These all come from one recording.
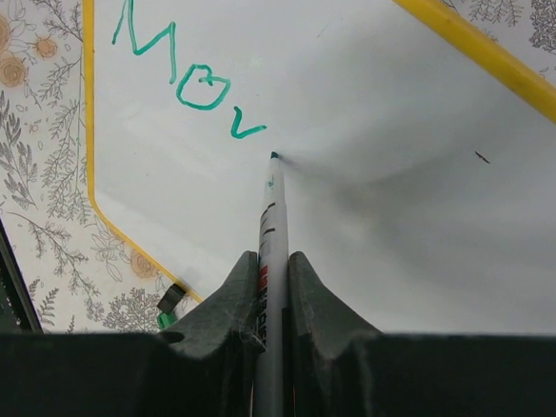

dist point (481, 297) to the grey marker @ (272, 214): 9.7 cm
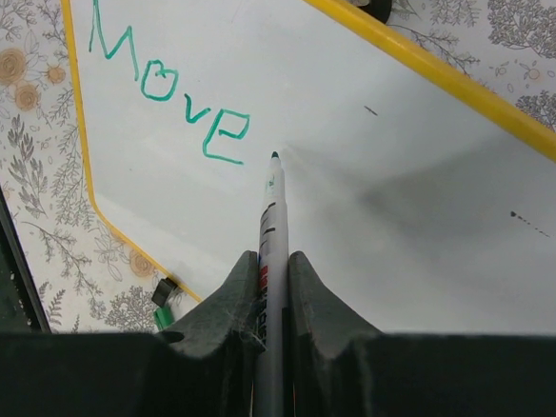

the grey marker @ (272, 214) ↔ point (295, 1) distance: 7.8 cm
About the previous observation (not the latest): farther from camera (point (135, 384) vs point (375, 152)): point (375, 152)
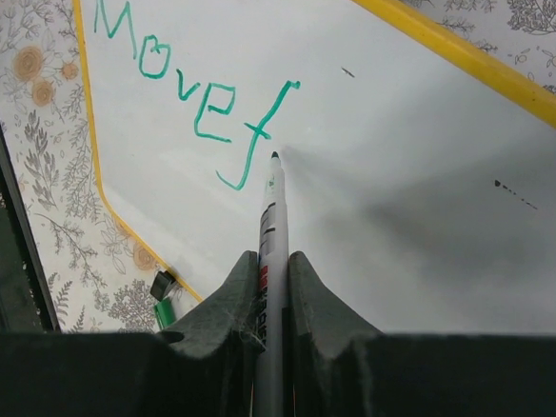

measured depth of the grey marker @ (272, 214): 14.7 cm
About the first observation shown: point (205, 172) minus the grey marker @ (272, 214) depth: 7.3 cm
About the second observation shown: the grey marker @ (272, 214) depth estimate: 14.9 cm
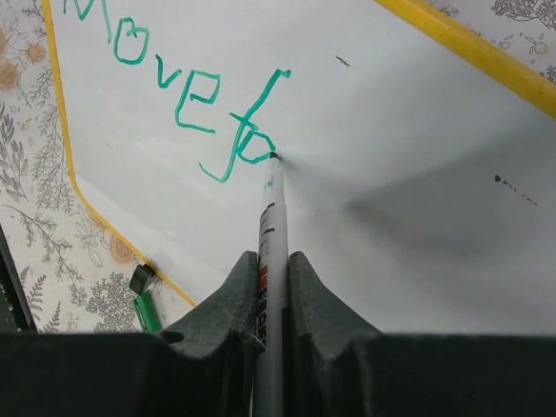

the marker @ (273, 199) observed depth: 15.4 cm
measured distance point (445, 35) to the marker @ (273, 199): 7.7 cm
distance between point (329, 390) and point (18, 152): 44.8 cm
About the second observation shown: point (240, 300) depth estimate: 9.7 cm
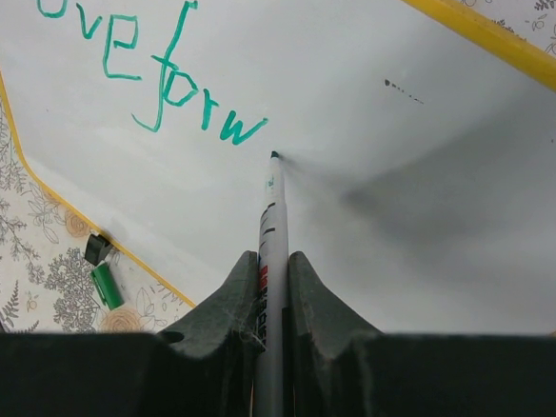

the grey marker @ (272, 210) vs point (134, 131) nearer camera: the grey marker @ (272, 210)
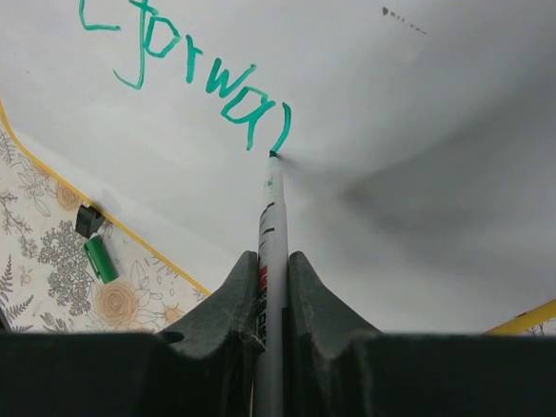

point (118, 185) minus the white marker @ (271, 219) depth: 14.0 cm
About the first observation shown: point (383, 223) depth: 17.6 cm
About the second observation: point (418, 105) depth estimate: 14.8 cm
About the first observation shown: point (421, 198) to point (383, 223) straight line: 2.3 cm
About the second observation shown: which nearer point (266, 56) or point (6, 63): point (266, 56)
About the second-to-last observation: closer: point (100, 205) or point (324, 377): point (324, 377)
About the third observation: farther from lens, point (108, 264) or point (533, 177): point (108, 264)
